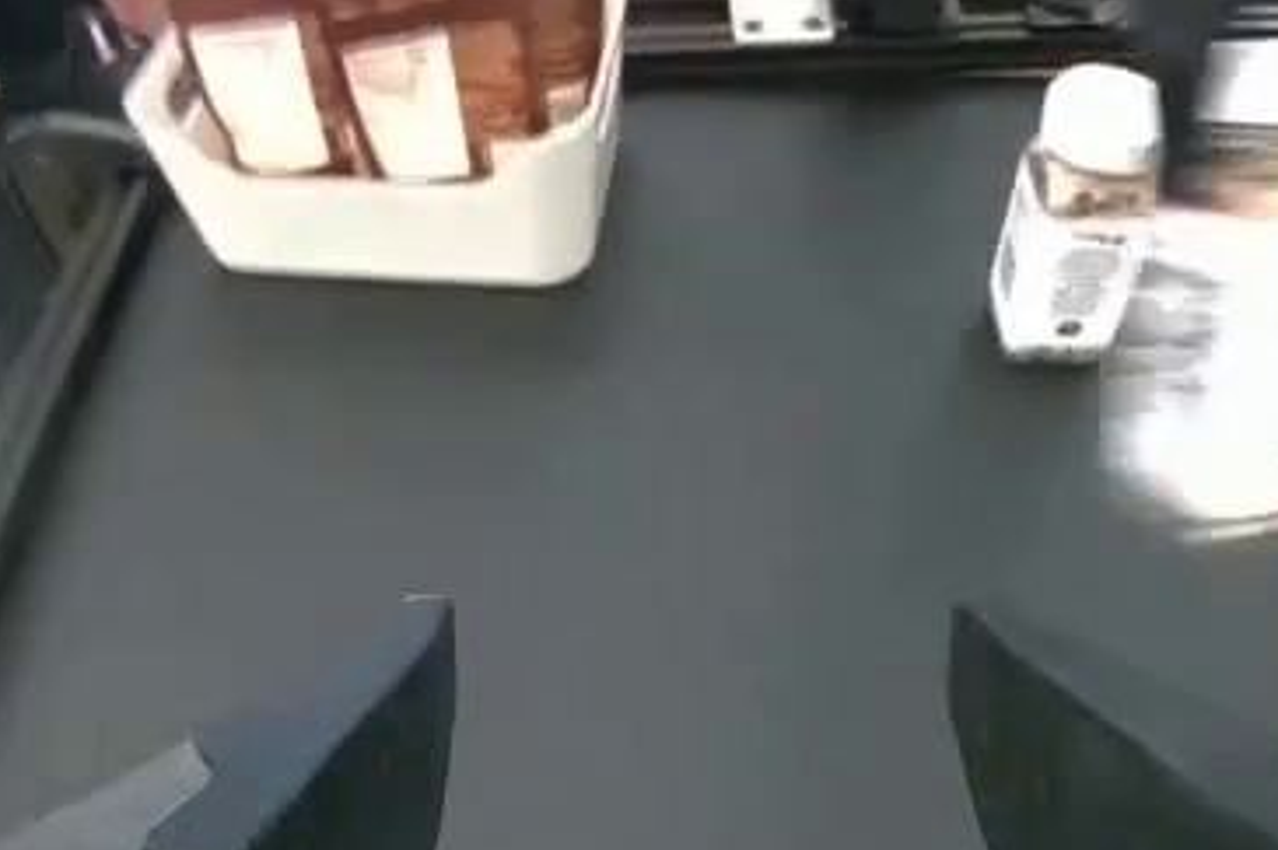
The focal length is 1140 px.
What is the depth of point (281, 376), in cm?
47.3
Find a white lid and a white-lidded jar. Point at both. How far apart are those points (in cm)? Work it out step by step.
White lid: at (1097, 120), depth ≈ 38.0 cm
White-lidded jar: at (1073, 232), depth ≈ 39.7 cm
Gap in the image plane ≈ 3.4 cm
Depth gap = 39.7 - 38.0 = 1.7 cm
Straight-line distance = sqrt(gap in the image plane^2 + depth gap^2) = sqrt(3.4^2 + 1.7^2) = 3.8 cm
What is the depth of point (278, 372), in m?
0.474
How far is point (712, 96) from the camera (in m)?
0.572
